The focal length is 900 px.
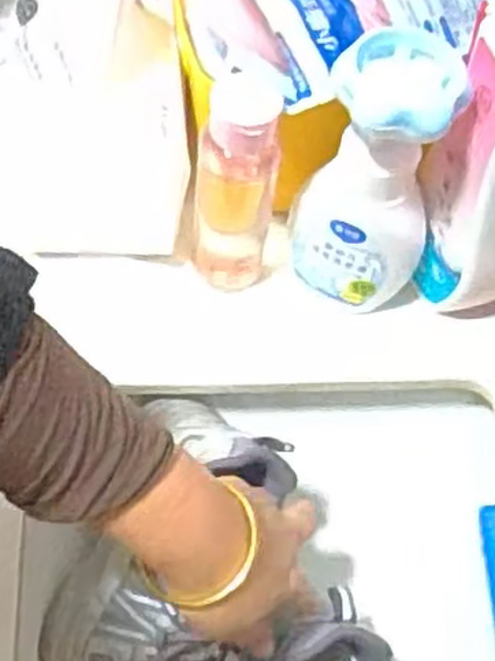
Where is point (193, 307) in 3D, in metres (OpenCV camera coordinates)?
(-0.037, -0.016, 0.606)

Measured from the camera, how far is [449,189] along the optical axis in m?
0.526

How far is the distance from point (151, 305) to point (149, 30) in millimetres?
179

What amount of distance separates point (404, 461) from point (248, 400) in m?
0.119

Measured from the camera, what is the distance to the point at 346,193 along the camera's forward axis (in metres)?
0.526

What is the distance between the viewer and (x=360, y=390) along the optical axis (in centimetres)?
58.6

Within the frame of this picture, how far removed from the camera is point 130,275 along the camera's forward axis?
1.979 ft

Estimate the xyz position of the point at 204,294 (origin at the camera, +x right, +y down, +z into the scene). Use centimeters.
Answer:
(-2.9, -2.4, 60.4)

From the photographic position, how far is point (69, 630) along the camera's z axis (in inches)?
19.98

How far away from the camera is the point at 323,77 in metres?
0.479

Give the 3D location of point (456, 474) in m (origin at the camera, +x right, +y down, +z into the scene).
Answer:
(0.143, 0.099, 0.627)

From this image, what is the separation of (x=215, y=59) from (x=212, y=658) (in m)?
0.363

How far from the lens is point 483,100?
0.470m

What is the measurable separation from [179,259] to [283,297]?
7.4 centimetres

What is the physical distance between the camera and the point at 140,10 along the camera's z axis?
0.578 metres

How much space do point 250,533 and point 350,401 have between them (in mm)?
203

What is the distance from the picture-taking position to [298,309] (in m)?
0.604
